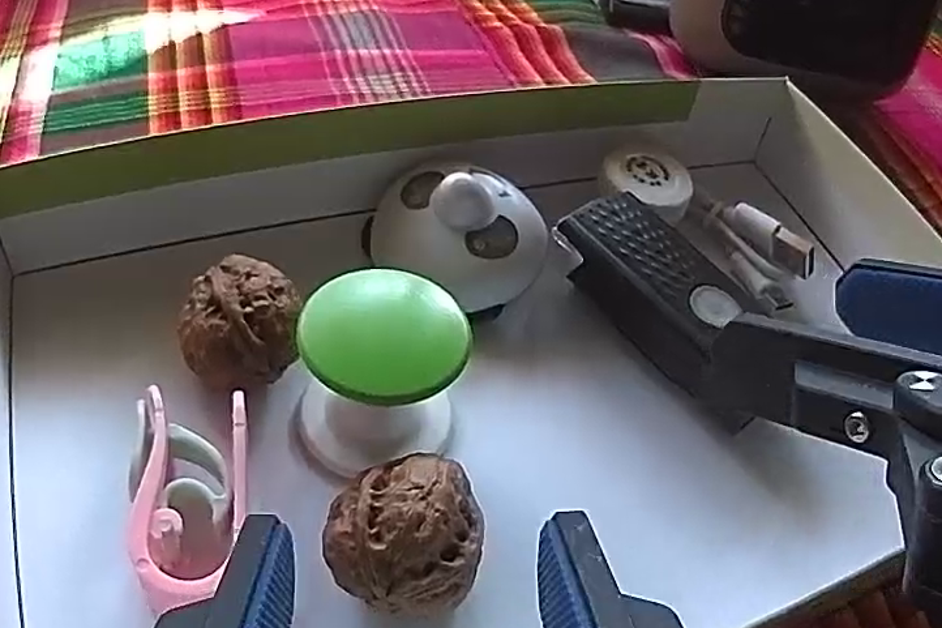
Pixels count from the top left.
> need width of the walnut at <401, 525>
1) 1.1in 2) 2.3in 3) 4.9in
1) 1.1in
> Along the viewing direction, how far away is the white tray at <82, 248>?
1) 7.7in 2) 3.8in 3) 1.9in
1) 7.7in
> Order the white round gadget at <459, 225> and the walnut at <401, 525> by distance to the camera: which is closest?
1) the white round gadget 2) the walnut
2) the walnut
